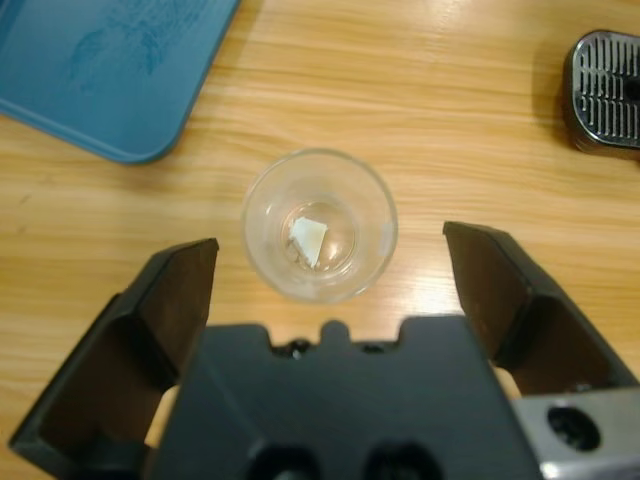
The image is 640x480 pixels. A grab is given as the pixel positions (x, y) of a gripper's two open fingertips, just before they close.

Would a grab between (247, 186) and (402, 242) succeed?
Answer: Yes

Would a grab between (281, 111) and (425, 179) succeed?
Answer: No

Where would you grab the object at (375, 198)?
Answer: [[244, 194], [393, 265]]

